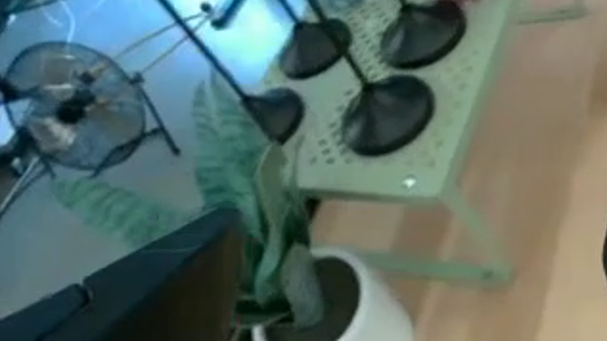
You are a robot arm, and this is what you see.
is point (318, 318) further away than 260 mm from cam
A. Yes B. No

A. Yes

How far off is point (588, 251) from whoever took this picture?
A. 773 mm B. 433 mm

B. 433 mm

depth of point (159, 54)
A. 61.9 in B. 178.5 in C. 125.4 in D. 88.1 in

C. 125.4 in

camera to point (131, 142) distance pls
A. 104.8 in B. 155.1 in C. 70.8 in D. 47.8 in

A. 104.8 in

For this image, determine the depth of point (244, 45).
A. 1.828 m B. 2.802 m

B. 2.802 m

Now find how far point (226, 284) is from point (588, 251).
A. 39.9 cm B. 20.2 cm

A. 39.9 cm

